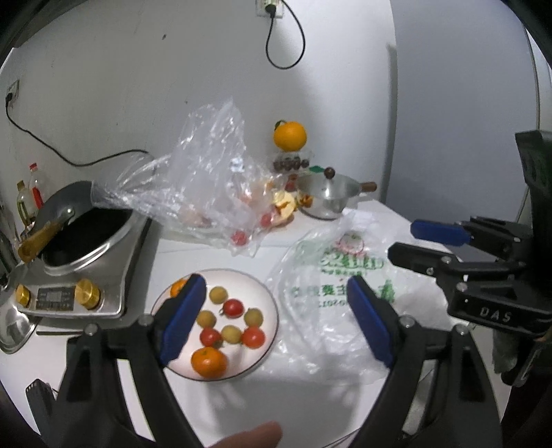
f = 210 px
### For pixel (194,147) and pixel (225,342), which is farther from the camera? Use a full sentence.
In terms of distance to the camera, between pixel (194,147) and pixel (225,342) the larger belongs to pixel (194,147).

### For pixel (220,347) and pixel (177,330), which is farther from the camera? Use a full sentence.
In terms of distance to the camera, between pixel (220,347) and pixel (177,330) the larger belongs to pixel (220,347).

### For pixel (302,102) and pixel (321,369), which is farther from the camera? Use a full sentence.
In terms of distance to the camera, between pixel (302,102) and pixel (321,369) the larger belongs to pixel (302,102).

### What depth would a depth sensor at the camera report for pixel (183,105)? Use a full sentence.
The depth at pixel (183,105) is 51.1 centimeters.

